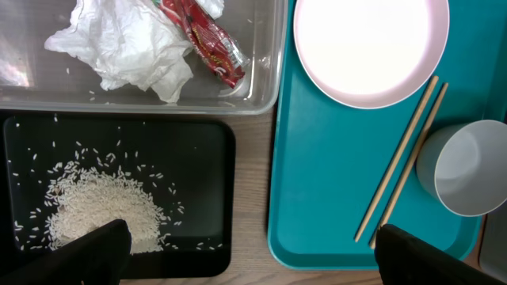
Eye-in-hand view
Before approaching the red wrapper, the arm must first move 3.7 centimeters left and 4.0 centimeters up.
The lateral offset of the black tray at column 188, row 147 from the gripper fingertips is 7.9 centimeters left.
In the gripper's forward direction, the gap from the tips to the red wrapper measures 21.3 centimeters.
To be level with the black tray, the gripper must still advance 20.7 centimeters.
